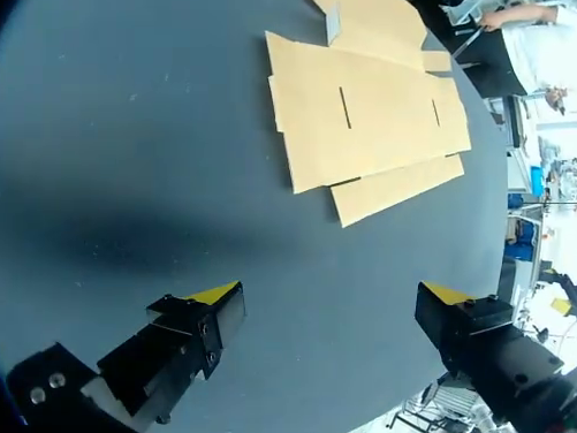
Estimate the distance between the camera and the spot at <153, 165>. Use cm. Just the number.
14.3
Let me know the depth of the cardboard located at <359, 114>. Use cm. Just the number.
22.2
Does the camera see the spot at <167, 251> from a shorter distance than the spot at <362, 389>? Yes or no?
Yes.
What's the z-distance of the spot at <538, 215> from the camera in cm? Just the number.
234.9
